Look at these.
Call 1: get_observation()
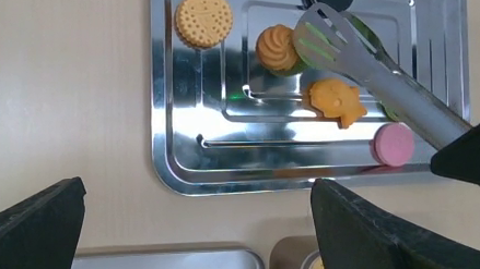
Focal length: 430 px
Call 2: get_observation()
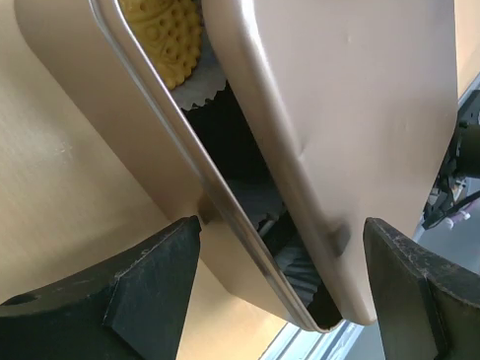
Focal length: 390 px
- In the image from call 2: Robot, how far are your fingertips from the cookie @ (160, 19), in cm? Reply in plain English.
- Distance is 8.9cm.
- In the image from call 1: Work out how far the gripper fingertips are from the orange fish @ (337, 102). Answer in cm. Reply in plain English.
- Something like 28.2cm.
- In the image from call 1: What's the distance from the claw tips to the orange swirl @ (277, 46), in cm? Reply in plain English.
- Approximately 26.1cm.
